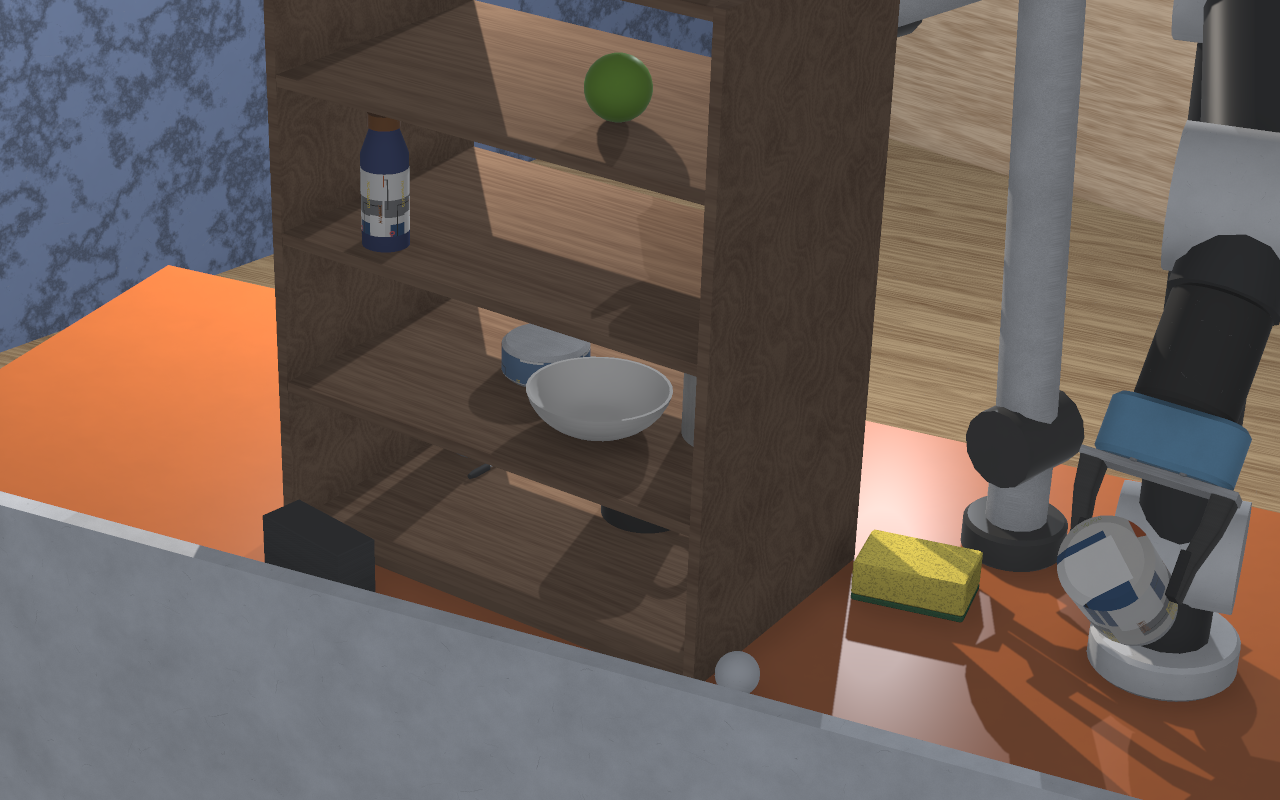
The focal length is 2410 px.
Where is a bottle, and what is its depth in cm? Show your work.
Position in the image: (384, 186)
Edges: (385, 117), (385, 251)
Span in pixels = 251 − 117 = 134 px
Actual span ≈ 12.4 cm
Depth = focal length × actual span / span in pixels = 2410 × 12.4 / 134 = 223.0 cm
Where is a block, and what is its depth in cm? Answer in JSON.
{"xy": [318, 545], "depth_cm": 222.2}
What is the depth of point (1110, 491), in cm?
248.4
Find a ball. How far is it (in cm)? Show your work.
Position in the image: (618, 87)
Edges: (618, 52), (618, 122)
Span in pixels = 122 − 52 = 70 px
Actual span ≈ 5.9 cm
Depth = focal length × actual span / span in pixels = 2410 × 5.9 / 70 = 203.1 cm
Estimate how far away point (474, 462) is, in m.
2.47
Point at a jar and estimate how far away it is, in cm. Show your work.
Position in the image: (1117, 580)
Edges: (1078, 606), (1159, 556)
Span in pixels = √((1159 − 1078)² + (606 − 556)²) = 95 px
Actual span ≈ 5.9 cm
Depth = focal length × actual span / span in pixels = 2410 × 5.9 / 95 = 149.7 cm
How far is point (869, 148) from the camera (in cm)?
212.5
